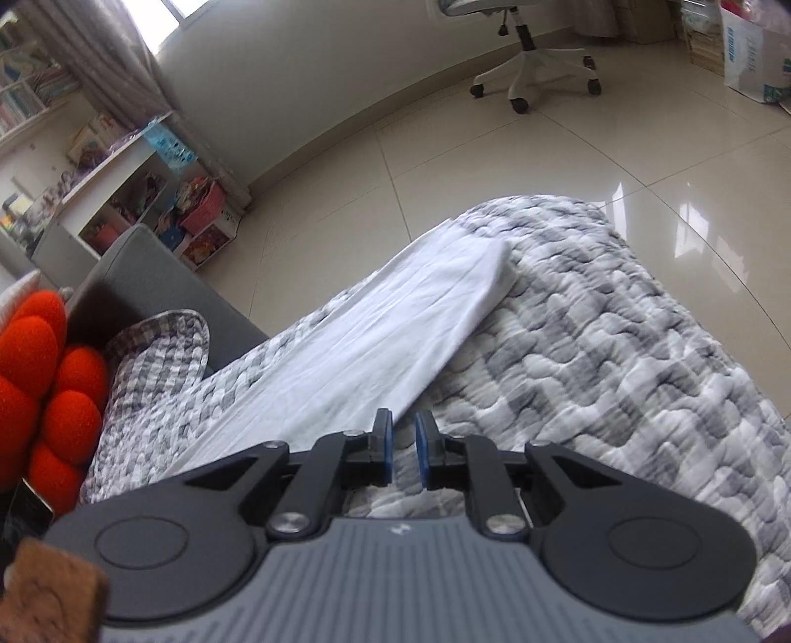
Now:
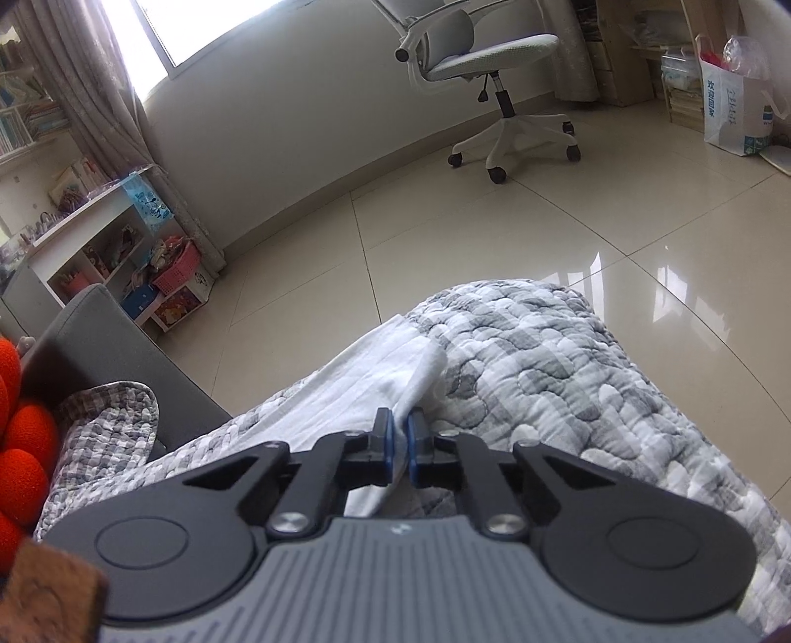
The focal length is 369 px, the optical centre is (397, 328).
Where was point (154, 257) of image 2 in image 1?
[180, 200]
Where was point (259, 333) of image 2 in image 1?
[291, 261]
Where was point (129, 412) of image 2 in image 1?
[180, 339]
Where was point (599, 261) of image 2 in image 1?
[621, 190]
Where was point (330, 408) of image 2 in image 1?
[400, 291]
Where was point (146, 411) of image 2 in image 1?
[197, 335]
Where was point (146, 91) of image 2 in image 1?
[158, 44]
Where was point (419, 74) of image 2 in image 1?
[438, 9]
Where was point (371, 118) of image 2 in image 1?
[390, 52]
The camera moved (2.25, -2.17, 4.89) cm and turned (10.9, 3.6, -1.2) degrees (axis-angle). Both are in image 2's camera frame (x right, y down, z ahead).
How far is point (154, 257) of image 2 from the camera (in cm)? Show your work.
Match in image 1: (180, 200)
Lens distortion: too large to triangulate
Estimated depth: about 149.3 cm
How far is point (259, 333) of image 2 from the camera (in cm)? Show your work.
Match in image 1: (291, 261)
Lens distortion: small
Without the rotation = (291, 261) rotated by (-10.9, -3.6, 1.2) degrees = (268, 329)
Parallax in x = 268 - 259 = 9 px, too small to triangulate
Estimated depth: about 119.0 cm
